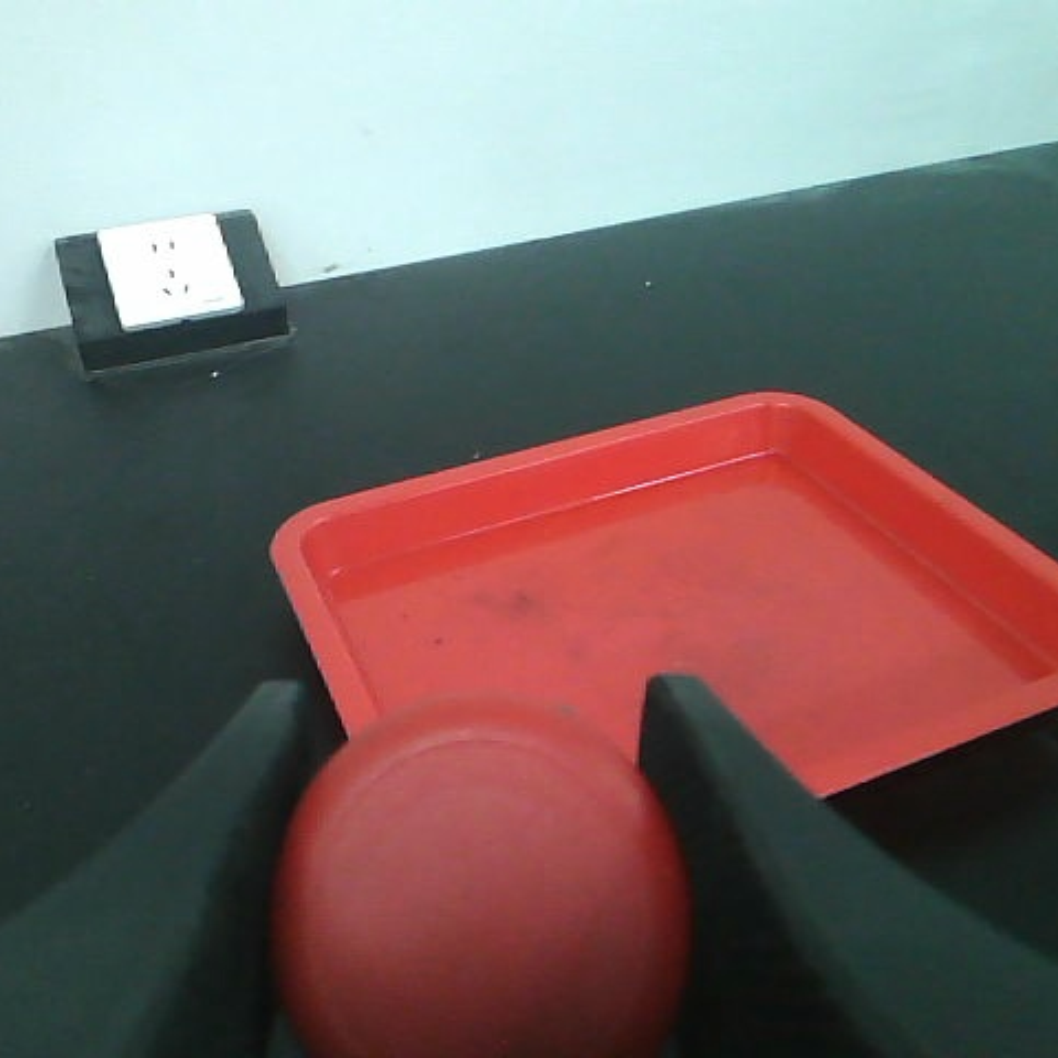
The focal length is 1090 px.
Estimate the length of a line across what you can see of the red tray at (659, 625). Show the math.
Physical span ≈ 32.9 cm
Endpoints: (338, 707), (1017, 535)
Apparent span = √((1017 − 338)² + (707 − 535)²) = 700 px
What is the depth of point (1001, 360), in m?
0.743
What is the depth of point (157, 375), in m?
0.765
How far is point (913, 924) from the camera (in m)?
0.073
